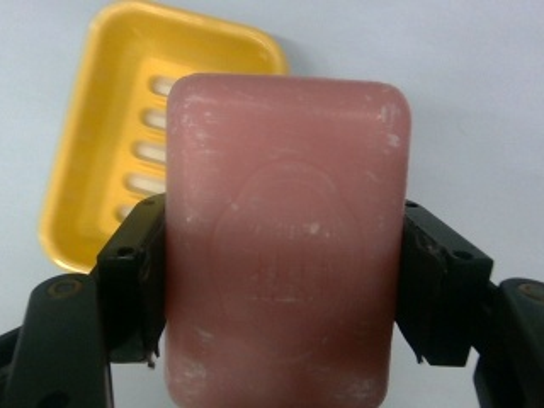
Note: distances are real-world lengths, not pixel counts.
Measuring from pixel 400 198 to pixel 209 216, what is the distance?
0.04 meters

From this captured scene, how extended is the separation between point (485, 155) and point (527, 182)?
0.03 metres

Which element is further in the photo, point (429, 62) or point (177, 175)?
point (429, 62)

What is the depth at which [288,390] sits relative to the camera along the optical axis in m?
0.07

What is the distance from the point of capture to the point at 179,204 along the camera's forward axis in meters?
0.07

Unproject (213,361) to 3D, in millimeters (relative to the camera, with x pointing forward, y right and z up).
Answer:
(72, -12, -31)

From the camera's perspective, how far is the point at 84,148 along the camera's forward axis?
169 mm

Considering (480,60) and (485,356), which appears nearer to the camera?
(485,356)

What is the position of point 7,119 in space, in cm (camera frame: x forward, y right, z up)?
(19.1, -14.7, 4.7)

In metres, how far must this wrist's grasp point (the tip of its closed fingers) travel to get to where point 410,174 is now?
0.12

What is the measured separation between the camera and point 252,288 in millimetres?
70

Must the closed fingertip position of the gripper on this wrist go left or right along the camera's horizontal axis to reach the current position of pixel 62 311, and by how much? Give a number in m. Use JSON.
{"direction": "left", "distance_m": 0.032}

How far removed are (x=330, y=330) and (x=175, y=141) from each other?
0.151 ft

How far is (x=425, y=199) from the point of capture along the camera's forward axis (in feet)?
0.69

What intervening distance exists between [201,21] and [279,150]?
0.418 feet

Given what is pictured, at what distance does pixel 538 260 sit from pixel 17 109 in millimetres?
298

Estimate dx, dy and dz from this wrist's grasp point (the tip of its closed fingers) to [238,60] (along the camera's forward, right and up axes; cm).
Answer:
(6.7, -1.5, 7.7)

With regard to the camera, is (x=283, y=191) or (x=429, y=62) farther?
(x=429, y=62)

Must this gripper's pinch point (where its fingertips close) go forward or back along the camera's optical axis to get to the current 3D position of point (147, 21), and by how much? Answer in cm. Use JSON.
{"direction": "forward", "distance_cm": 5.2}

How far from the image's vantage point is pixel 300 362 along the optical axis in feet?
0.24

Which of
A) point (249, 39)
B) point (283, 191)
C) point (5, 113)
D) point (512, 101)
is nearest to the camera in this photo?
point (283, 191)

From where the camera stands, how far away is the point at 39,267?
195 mm

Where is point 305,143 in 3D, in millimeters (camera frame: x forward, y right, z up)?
(66, 6, 11)

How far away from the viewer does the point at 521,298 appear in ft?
0.21

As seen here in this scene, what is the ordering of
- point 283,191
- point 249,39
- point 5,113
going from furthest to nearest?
point 5,113 → point 249,39 → point 283,191

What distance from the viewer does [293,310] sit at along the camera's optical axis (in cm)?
7.0

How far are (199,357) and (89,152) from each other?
138 millimetres
